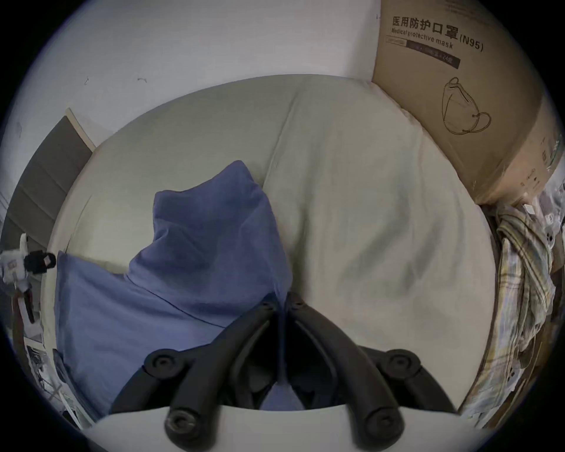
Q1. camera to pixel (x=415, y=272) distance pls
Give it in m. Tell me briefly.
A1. 0.128 meters, roughly.

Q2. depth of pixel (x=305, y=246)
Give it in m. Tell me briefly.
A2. 0.148 meters from the camera.

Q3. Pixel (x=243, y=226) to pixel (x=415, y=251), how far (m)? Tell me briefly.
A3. roughly 0.184 meters

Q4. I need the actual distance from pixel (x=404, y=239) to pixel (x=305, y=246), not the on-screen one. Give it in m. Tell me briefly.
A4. About 0.107 meters, straight-line.

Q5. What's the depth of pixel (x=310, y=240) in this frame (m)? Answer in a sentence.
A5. The camera is 0.150 meters from pixel (x=310, y=240).

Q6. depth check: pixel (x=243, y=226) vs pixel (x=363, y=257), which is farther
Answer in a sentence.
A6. Pixel (x=243, y=226) is farther.

